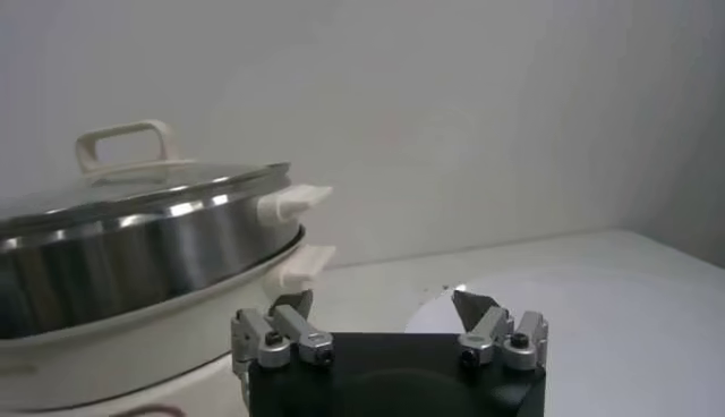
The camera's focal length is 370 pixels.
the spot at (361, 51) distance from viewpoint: 0.637 m
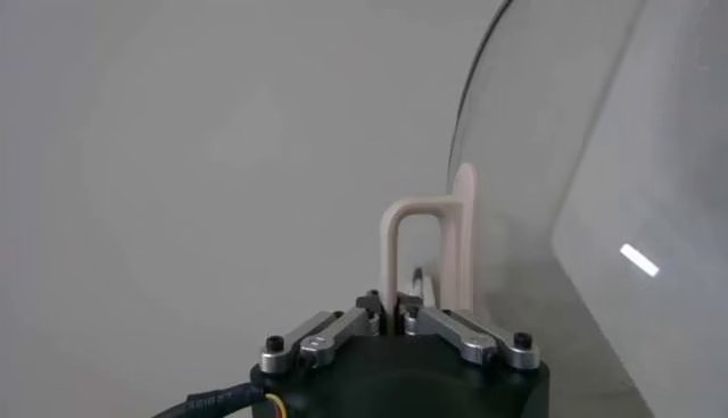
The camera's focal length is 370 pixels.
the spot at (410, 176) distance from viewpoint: 0.588 m
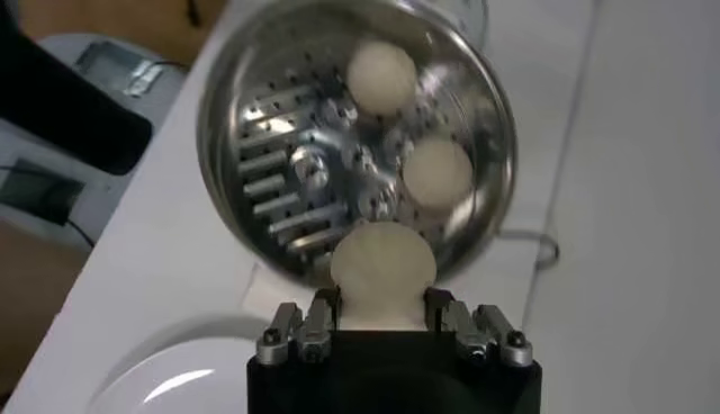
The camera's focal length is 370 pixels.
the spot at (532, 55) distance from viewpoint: 0.659 m
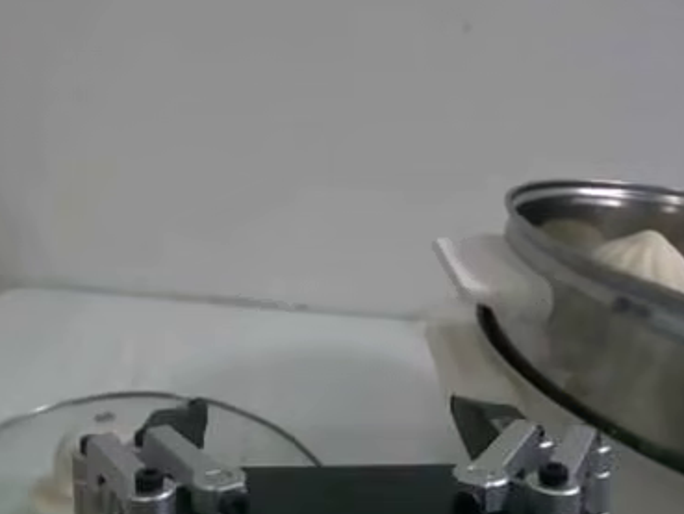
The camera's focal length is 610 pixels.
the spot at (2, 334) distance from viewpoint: 0.556 m
